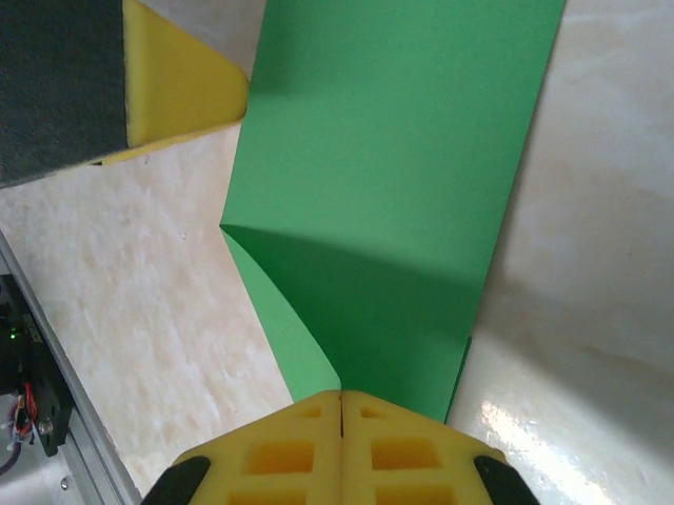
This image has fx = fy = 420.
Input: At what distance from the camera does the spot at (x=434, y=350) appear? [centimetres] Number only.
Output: 12.4
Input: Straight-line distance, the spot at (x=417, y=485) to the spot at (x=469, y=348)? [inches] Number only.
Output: 2.7
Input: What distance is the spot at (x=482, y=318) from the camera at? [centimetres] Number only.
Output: 11.9
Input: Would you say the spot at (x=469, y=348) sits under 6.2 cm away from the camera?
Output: No
